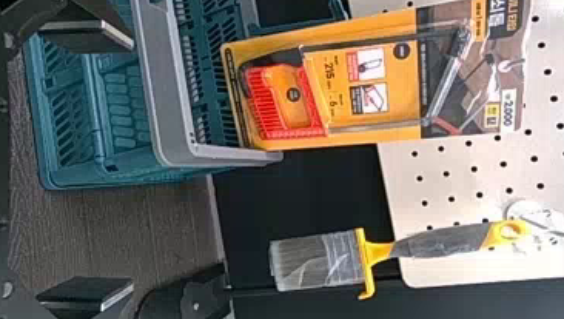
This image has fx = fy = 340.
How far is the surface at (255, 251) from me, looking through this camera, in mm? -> 523
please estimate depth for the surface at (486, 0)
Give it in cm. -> 28.3
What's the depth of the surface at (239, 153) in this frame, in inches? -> 12.5
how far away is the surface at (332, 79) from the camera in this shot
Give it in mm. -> 329
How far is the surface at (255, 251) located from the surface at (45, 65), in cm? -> 35.9
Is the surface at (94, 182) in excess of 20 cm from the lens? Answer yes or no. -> yes
